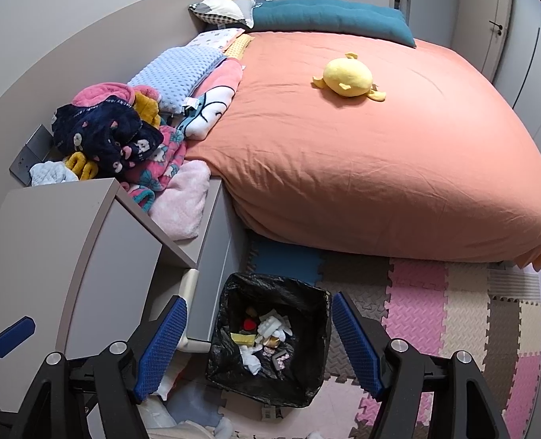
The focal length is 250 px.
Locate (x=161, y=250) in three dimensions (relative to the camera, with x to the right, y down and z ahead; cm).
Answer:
(-21.8, 6.0, 45.1)

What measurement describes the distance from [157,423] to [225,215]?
790 millimetres

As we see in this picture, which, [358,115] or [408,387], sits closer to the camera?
[408,387]

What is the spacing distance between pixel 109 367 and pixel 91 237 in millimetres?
252

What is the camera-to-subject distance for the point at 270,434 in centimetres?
62.9

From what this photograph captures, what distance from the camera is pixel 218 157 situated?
0.667 metres

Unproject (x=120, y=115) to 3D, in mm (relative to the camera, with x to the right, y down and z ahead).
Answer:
(-335, -243, 442)

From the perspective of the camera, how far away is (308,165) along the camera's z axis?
0.644 m

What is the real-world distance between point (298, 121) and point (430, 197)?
45.7 centimetres

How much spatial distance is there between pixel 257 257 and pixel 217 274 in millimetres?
312

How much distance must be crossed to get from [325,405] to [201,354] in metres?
0.512

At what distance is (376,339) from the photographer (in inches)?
3.15

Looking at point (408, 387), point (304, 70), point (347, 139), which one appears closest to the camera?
point (408, 387)

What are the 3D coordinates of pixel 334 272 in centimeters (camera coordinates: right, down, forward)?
(25.3, 20.6, 92.4)

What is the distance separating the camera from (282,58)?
98.5cm

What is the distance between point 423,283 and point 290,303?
23.42 inches

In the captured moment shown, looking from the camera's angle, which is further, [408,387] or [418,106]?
[418,106]

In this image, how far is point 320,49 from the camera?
1038mm

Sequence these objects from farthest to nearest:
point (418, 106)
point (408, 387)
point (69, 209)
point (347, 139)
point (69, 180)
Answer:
point (418, 106)
point (347, 139)
point (69, 180)
point (69, 209)
point (408, 387)

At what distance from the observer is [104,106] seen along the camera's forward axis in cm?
43.6

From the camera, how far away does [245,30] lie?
119.7 cm

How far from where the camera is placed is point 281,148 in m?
0.664
